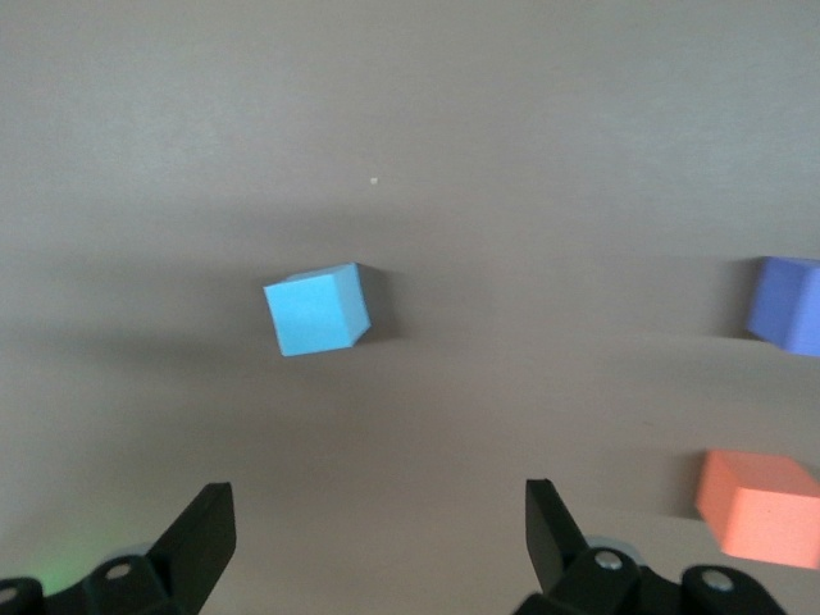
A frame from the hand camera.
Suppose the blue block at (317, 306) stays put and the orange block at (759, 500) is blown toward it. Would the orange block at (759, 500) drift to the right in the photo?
no
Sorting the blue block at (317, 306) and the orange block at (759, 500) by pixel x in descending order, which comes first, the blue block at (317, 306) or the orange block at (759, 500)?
the orange block
